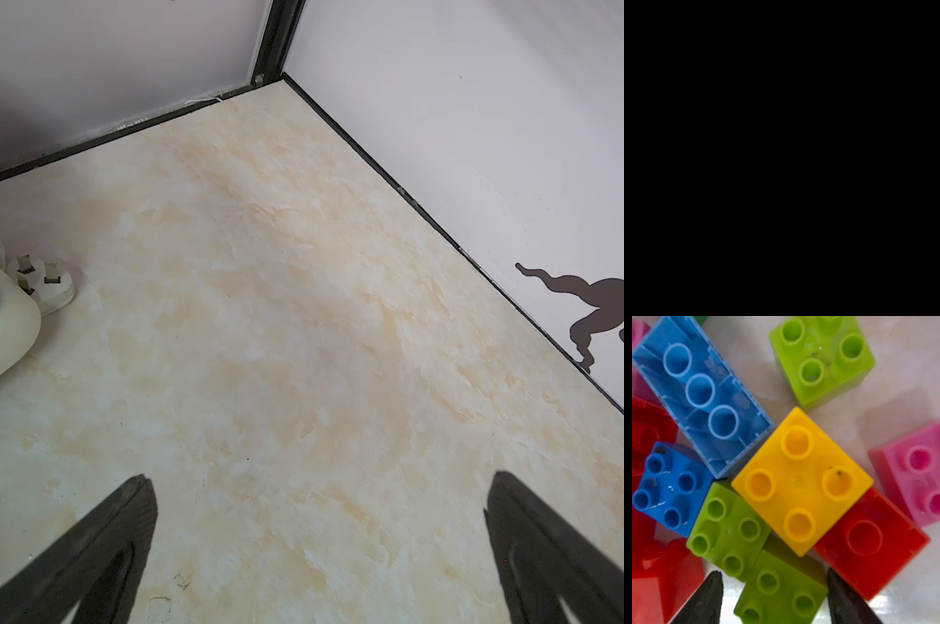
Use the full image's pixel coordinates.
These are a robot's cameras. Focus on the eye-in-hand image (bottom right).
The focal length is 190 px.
**right shift needed to reach the pink brick @ 938,466?
A: Yes
B: No**
A

**Is the lime brick @ 822,353 left or right of the gripper, and by how much? Roughly is fine.**
2 cm to the right.

**tell me up or down in the wrist image to point at the lime brick @ 822,353
A: down
B: up**
B

**Camera frame question: should the TCP go up or down to point at the pink brick @ 938,466?
A: up
B: down**
A

